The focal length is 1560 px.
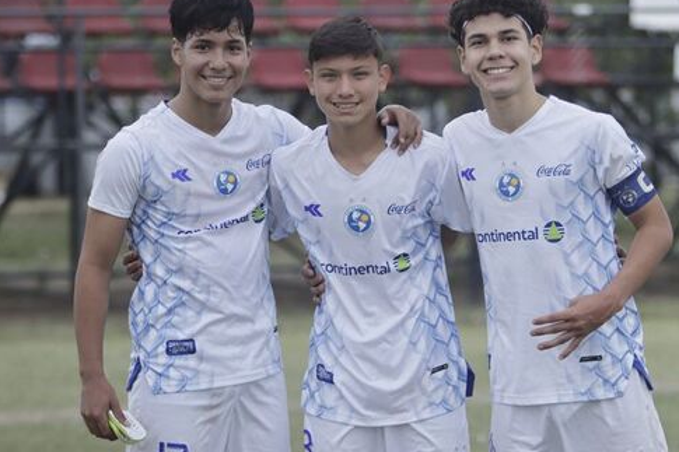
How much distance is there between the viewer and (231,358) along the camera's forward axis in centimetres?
454

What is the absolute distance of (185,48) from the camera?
4.60 metres

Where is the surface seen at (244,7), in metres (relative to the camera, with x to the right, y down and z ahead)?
(-0.28, -0.65, 4.61)

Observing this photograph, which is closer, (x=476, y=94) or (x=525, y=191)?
(x=525, y=191)

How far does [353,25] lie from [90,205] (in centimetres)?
94

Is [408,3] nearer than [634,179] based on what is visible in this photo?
No

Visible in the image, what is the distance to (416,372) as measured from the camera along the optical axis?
451 cm

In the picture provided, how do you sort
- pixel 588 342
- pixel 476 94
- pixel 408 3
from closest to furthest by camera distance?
pixel 588 342 < pixel 476 94 < pixel 408 3

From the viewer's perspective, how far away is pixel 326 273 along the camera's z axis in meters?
4.63

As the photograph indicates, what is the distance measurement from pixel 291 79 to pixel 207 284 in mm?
8958

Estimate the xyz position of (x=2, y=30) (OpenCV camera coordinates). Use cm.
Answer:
(-288, -167, 1334)

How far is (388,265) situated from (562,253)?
20.0 inches

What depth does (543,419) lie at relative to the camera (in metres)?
4.44

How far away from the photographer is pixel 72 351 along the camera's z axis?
10.4 metres

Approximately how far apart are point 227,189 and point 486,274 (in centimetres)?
80

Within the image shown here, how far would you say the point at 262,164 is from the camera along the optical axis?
4.72 metres

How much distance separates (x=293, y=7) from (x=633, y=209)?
9.87m

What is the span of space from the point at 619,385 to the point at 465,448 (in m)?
0.50

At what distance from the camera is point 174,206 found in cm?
456

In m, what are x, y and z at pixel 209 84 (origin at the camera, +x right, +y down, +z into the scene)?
(-0.38, -0.41, 4.55)

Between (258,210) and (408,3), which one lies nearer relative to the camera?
(258,210)

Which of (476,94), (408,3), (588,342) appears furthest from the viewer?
(408,3)

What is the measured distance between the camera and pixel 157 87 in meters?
13.4
